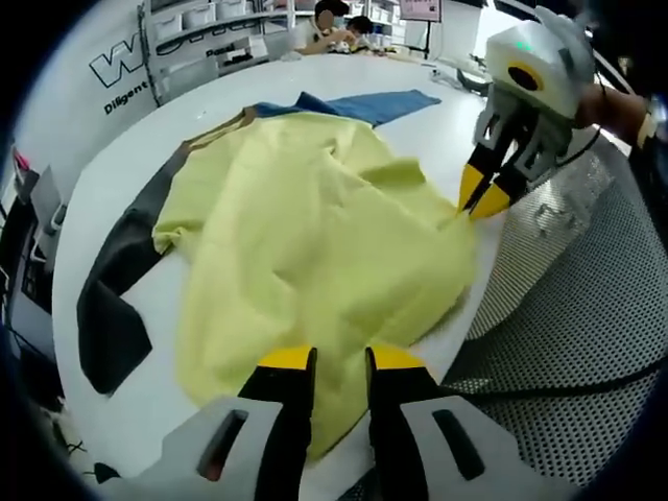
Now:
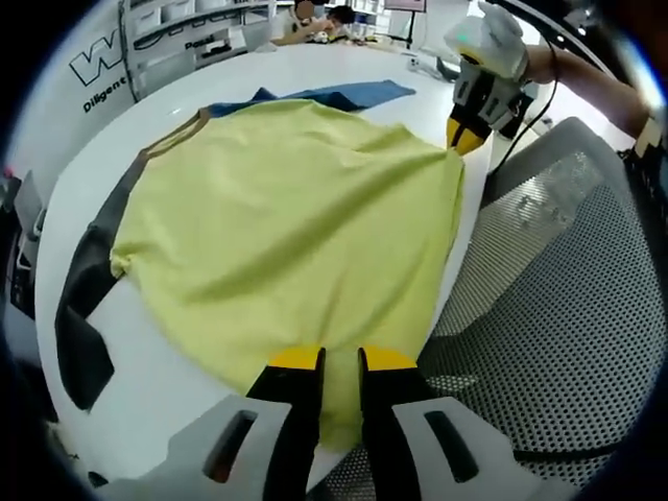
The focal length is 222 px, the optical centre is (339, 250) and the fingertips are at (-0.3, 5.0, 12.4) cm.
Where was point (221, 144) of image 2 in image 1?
[266, 142]
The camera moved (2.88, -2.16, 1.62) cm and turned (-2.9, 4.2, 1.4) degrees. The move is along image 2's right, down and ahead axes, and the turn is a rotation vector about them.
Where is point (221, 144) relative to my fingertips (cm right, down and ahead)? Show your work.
Same point in image 1: (266, 142)
Lens distortion: too large to triangulate
Depth by eye ≈ 22.1 cm
Right of the camera ≈ -14.3 cm
Down from the camera ≈ -12.9 cm
From the fingertips = (right, down, depth) − fingertips = (-14.3, -12.9, 22.1) − (-0.3, 5.0, 12.4) = (-14.0, -17.9, 9.7) cm
If I closed now, would that point be between the fingertips? no
